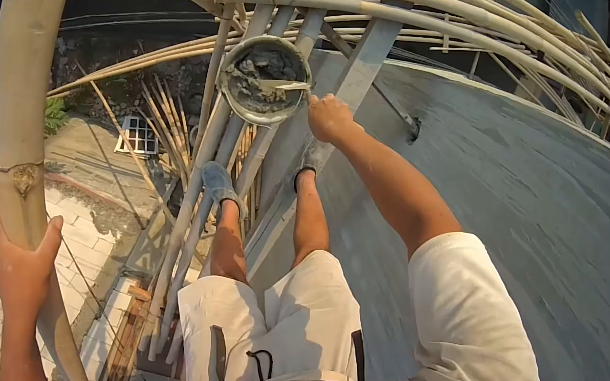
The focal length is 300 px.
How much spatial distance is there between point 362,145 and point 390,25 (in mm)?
760

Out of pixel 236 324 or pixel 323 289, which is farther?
pixel 323 289

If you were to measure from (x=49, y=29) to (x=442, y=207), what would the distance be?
16.92 inches

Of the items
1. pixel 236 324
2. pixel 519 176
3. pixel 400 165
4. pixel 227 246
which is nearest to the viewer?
pixel 400 165

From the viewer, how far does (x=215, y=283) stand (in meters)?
0.713

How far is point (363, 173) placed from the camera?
17.11 inches

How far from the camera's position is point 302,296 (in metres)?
0.671

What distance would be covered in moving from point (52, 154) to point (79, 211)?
1.575 metres

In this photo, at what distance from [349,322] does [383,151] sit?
0.409 metres

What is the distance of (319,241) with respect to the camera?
863 millimetres

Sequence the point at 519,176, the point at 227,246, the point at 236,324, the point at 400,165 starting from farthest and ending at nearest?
the point at 227,246
the point at 519,176
the point at 236,324
the point at 400,165

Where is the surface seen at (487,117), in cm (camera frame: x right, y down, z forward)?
(63.9, -22.8, 84.5)

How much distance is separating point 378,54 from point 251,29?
18.77 inches

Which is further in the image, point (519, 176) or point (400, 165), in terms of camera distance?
point (519, 176)

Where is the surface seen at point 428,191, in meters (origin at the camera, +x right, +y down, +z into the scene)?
(0.158, 0.004, 0.352)

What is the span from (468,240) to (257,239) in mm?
1133

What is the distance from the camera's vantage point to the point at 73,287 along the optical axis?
2.080 m

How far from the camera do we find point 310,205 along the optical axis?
0.969m

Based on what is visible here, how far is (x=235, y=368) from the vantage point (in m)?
0.505

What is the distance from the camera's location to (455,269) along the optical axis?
263 millimetres

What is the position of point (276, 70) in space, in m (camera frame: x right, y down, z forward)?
(-0.077, -0.355, 0.822)

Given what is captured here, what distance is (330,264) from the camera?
2.492 ft
